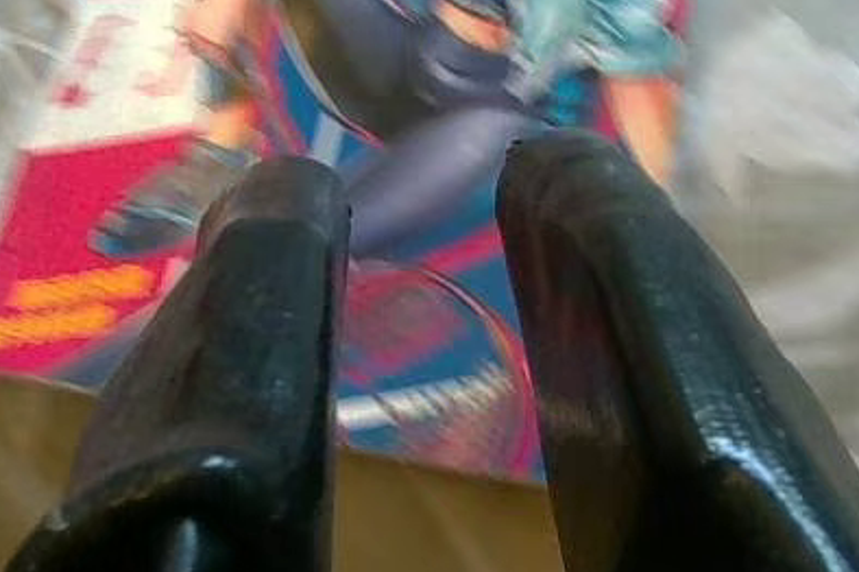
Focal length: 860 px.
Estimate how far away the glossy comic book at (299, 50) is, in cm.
21.1
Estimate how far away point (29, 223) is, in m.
0.200
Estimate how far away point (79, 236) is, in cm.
19.6
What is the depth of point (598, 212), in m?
0.076
